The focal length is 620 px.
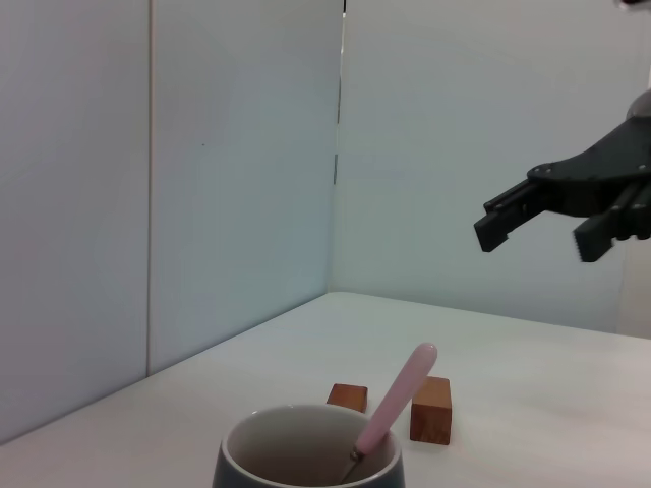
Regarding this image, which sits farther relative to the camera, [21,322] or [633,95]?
[633,95]

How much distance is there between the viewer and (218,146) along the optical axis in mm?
641

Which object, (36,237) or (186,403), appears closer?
(36,237)

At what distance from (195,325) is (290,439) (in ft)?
1.16

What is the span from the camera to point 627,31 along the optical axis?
2.481 feet

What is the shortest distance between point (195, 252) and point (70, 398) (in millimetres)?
187

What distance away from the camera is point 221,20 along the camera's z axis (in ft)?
2.03

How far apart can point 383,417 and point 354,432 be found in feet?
0.07

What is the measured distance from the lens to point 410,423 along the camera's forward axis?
0.51m

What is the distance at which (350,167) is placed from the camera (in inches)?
35.96

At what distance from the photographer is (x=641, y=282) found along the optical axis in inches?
31.46

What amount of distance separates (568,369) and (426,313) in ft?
0.74

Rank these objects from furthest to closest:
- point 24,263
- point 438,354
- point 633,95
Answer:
point 633,95 → point 438,354 → point 24,263

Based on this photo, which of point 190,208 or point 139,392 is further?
point 190,208

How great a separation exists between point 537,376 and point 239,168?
379mm

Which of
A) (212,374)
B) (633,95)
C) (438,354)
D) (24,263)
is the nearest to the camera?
(24,263)

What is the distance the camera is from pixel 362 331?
747 millimetres

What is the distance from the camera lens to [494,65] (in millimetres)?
816

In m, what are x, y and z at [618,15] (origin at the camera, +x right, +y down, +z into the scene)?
(0.364, -0.280, 0.758)

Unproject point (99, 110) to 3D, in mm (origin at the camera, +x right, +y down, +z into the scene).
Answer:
(-172, -107, 490)

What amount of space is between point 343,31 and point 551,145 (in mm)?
327

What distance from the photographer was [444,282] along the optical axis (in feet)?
2.92

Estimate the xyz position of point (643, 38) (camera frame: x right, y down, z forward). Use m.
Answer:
(0.391, -0.251, 0.752)
